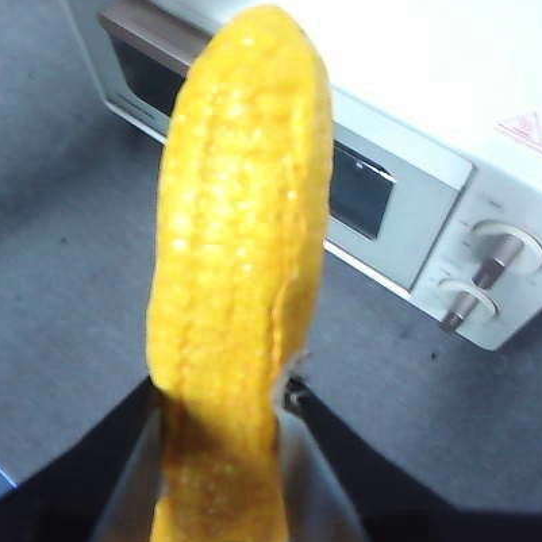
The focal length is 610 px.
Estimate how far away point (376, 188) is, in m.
0.342
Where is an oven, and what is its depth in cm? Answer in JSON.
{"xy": [537, 73], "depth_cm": 27.9}
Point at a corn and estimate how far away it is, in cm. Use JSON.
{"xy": [241, 265], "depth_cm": 10.7}
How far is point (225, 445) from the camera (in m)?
0.116
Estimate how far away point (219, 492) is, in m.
0.119
